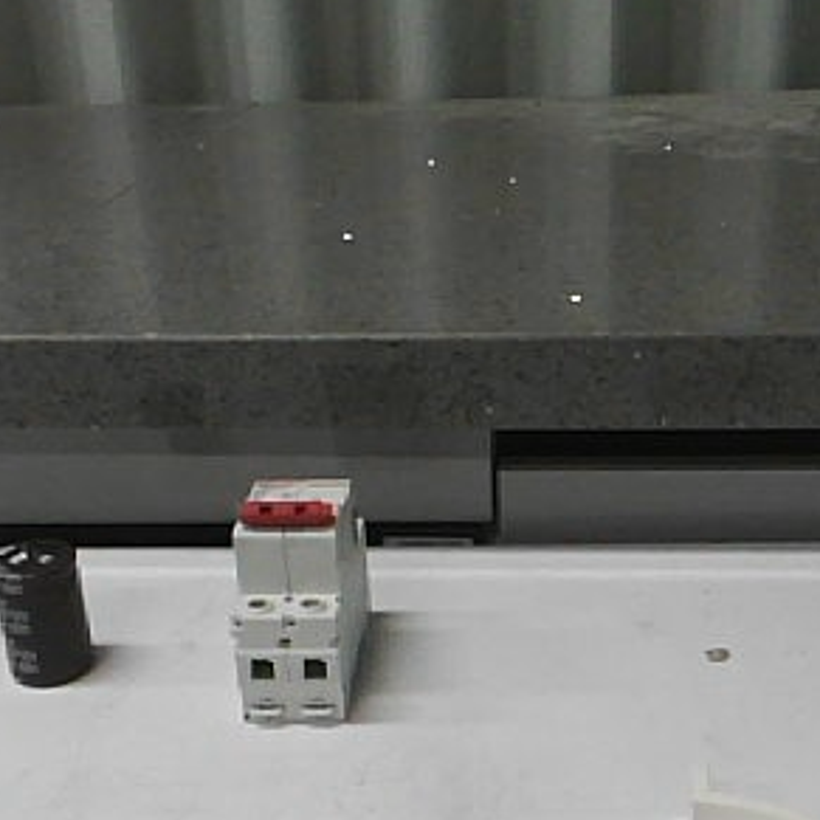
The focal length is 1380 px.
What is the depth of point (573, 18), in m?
1.00
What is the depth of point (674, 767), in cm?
44.4
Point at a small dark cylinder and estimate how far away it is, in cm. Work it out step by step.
Pixel: (38, 593)
Opposite edges: (28, 541), (54, 685)
Span in pixels = sqrt((54 - 28)^2 + (685 - 541)^2) = 146 px
Physical span ≈ 5.2 cm
Depth = focal length * physical span / span in pixels = 1380 * 5.2 / 146 = 49.2 cm
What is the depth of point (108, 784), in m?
0.45
